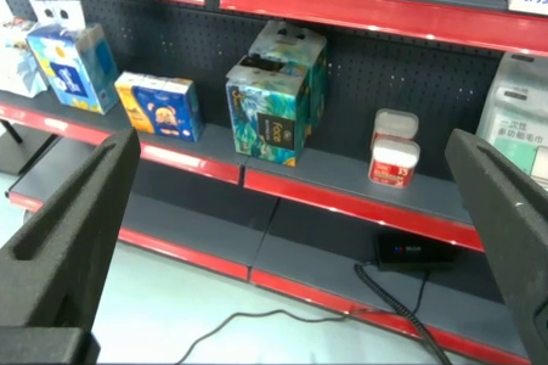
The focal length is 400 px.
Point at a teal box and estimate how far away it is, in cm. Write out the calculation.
Position in the image: (73, 54)
Edges: (60, 26), (103, 112)
Size in the image = √((103 − 60)² + (112 − 26)²) = 96 px
Real size ≈ 19.5 cm
Distance from the camera = focal length × real size ÷ size in the image = 400 × 19.5 ÷ 96 = 81.2 cm
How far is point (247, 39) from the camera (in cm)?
90.4
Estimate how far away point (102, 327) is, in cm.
112.5
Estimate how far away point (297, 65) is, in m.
0.727
